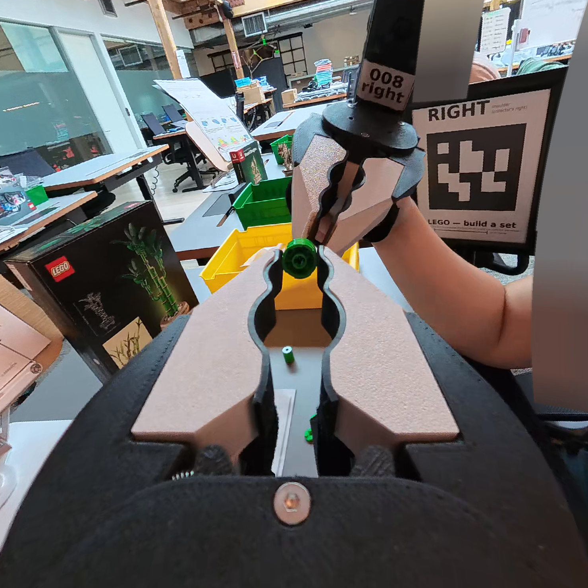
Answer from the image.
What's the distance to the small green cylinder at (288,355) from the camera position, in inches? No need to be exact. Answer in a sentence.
The small green cylinder at (288,355) lies at roughly 20 inches from the camera.
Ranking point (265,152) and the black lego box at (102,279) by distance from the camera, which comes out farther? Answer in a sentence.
Of point (265,152) and the black lego box at (102,279), the one sitting further away is point (265,152).
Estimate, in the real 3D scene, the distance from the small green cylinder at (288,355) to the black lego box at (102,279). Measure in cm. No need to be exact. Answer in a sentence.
Between the small green cylinder at (288,355) and the black lego box at (102,279), the distance is 29 centimetres.
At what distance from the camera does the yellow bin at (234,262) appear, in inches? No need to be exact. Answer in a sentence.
In this image, the depth of the yellow bin at (234,262) is roughly 29 inches.
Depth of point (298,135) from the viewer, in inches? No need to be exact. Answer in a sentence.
Point (298,135) is at a depth of 8 inches.
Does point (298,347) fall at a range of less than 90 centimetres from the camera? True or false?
true
